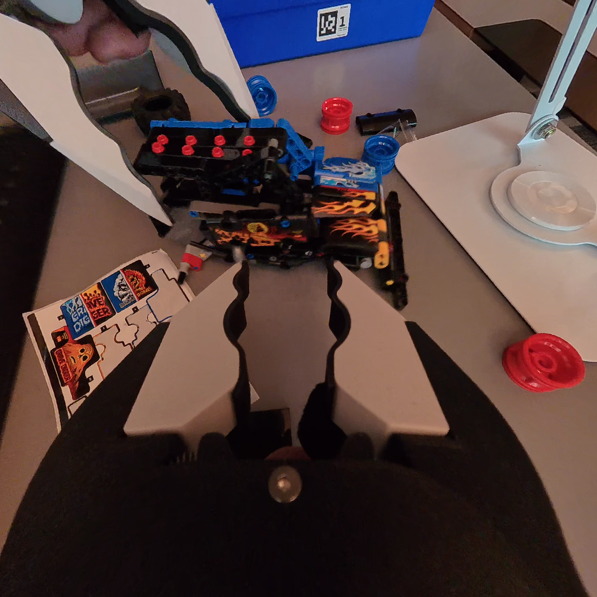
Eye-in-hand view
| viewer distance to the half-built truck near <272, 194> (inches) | 6 |
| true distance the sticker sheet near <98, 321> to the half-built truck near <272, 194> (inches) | 6 |
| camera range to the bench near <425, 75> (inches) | 13 |
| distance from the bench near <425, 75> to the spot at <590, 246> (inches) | 10 |
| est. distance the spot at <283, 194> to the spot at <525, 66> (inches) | 16 |
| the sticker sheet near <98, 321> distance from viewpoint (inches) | 8 |
